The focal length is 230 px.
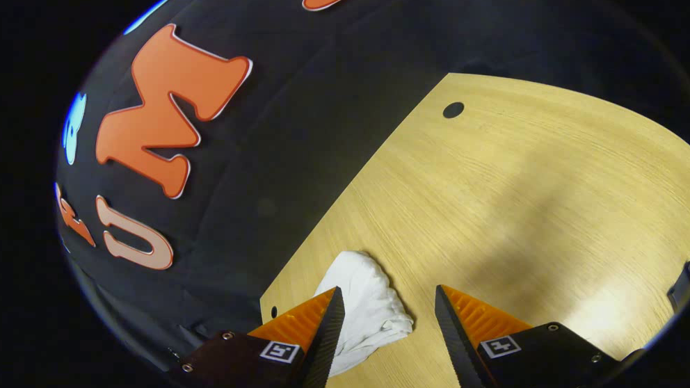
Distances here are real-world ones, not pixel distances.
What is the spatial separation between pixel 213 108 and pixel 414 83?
47.1 cm

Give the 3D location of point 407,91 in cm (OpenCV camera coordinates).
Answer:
(14.9, -29.7, 49.2)

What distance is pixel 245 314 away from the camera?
74.4 cm

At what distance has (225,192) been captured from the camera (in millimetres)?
469

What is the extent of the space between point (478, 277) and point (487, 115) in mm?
325

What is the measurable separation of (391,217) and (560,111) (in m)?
0.386

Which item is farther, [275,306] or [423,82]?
[275,306]

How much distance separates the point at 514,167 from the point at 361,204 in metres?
0.347

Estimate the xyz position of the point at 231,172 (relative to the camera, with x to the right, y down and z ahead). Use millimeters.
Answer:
(-255, -54, 447)

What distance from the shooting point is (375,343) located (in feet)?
0.874

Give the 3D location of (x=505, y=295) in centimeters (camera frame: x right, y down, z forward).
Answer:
(18.2, 13.9, 18.5)

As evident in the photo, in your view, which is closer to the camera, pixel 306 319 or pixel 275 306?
pixel 306 319

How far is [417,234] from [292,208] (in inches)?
13.80

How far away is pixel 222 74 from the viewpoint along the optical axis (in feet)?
1.021

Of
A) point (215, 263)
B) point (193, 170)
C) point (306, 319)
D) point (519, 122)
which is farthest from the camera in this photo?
point (215, 263)

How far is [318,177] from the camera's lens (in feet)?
1.830

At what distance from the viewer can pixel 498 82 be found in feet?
1.087

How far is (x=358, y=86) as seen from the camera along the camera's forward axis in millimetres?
442

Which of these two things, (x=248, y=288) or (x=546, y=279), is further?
(x=248, y=288)

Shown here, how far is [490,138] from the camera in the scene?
0.305 metres

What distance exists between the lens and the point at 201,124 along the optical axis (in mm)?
354

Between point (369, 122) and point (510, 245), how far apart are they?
0.430 m

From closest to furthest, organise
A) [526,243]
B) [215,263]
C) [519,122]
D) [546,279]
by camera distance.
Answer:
[546,279], [526,243], [519,122], [215,263]
